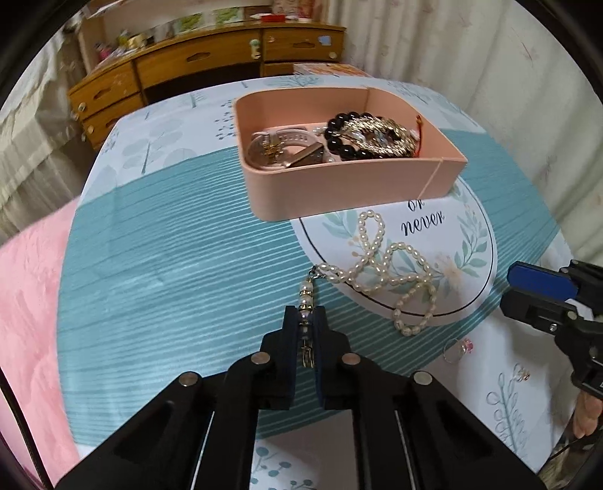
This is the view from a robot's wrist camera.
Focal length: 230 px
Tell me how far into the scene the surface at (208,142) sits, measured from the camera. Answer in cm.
About 20.3 cm.
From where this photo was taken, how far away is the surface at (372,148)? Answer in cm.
Roughly 17.6 cm.
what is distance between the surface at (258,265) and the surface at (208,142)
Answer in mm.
My estimate is 152 mm.
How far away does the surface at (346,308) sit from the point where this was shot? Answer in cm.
Close to 13.3 cm.
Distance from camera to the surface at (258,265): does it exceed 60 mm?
yes
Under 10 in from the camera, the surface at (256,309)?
yes
